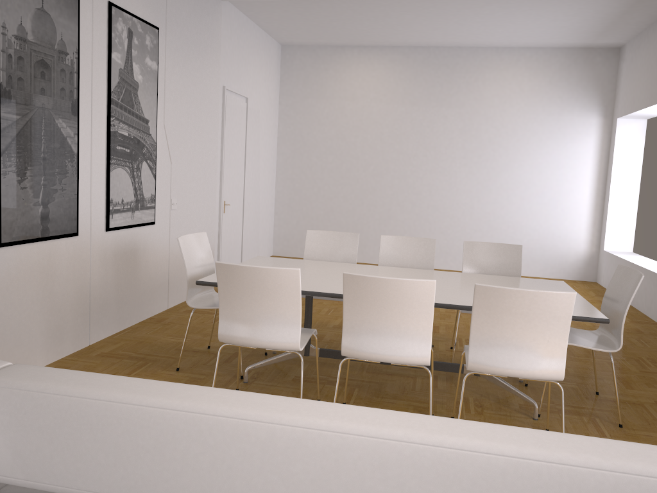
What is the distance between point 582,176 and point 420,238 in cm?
494

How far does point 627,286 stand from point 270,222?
259 inches

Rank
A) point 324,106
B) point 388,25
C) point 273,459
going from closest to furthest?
point 273,459
point 388,25
point 324,106

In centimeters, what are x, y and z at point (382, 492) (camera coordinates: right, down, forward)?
(12, 57, 125)

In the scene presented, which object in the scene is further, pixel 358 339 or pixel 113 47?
pixel 113 47

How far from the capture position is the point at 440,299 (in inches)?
133

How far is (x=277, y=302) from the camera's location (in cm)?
306

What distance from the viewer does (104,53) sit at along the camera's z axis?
437cm

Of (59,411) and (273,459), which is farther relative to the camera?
(59,411)

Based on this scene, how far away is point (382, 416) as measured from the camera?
135cm

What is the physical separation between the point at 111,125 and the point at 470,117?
5974 millimetres

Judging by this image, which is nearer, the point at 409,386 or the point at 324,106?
the point at 409,386

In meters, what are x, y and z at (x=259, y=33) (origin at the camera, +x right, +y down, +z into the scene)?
(-1.00, -2.93, 8.28)

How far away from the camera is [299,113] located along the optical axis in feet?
30.9

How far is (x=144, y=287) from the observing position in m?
5.21

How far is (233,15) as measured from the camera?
286 inches

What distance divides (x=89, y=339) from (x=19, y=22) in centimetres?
233

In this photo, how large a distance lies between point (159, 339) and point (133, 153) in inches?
62.1

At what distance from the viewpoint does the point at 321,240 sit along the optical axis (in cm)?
503

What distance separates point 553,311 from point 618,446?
5.13 feet

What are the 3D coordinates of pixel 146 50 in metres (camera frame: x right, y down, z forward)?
(-1.57, -1.59, 4.92)

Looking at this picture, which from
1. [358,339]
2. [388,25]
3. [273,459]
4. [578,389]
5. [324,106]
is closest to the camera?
[273,459]

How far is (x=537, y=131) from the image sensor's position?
8710 mm
